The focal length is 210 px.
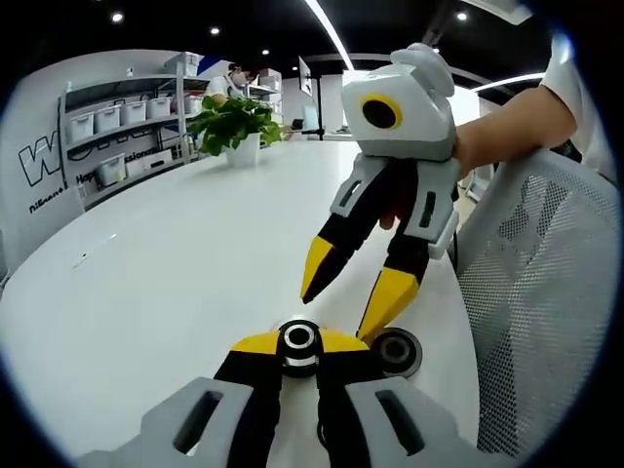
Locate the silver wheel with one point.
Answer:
(297, 337)

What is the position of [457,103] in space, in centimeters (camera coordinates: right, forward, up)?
(408.9, 357.5, 366.4)

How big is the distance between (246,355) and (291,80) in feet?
21.47

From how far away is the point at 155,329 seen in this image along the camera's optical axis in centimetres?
13.5

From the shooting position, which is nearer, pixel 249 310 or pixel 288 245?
pixel 249 310

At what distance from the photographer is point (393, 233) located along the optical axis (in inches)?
10.75

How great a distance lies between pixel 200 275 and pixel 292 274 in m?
0.10

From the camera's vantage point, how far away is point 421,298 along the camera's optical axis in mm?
168

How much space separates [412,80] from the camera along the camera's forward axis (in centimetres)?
7.6

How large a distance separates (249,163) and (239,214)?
1.546 feet

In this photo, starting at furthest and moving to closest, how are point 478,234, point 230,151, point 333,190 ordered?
1. point 230,151
2. point 333,190
3. point 478,234

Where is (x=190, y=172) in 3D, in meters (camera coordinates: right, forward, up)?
(-0.526, 0.783, 0.296)

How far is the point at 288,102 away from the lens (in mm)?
4999

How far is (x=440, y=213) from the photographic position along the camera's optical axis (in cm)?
10.2

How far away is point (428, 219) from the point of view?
110mm

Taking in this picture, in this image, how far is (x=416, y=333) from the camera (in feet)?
0.45

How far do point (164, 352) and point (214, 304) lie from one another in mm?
68

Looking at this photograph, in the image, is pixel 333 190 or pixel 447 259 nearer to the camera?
pixel 447 259
